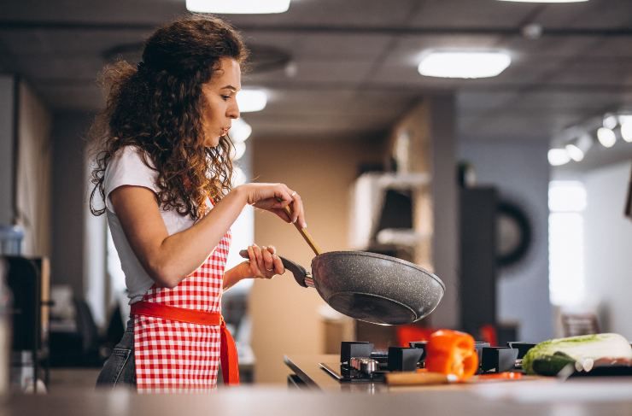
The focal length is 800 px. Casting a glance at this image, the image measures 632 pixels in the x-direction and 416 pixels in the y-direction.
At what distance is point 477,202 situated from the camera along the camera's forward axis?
6.59 m

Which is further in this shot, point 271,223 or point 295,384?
point 271,223

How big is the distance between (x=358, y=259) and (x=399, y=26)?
141 inches

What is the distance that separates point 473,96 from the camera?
6.75 meters

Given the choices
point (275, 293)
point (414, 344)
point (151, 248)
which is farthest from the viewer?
point (275, 293)

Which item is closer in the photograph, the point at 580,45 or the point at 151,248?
the point at 151,248

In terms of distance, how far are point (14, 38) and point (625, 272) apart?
836 centimetres

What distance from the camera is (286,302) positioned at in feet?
27.9

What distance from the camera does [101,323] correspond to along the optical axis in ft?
25.6

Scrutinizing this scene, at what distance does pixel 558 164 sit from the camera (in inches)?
408

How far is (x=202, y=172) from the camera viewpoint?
5.05 feet

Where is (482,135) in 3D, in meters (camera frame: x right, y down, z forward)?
(1.82, -0.80, 8.74)

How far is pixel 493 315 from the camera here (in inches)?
250

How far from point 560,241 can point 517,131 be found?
13.4 ft

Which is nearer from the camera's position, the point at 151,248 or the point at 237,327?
the point at 151,248

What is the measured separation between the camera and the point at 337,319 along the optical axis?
7.55 meters

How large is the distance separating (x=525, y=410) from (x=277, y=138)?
26.3 feet

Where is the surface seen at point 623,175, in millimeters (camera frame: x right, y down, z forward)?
(4089, -431, 10570)

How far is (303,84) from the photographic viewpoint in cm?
630

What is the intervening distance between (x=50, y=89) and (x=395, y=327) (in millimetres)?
3369

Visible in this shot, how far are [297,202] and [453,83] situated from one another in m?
4.96

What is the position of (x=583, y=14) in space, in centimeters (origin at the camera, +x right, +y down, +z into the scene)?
(152, -110, 452)

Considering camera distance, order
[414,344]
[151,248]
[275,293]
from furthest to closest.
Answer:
[275,293], [414,344], [151,248]
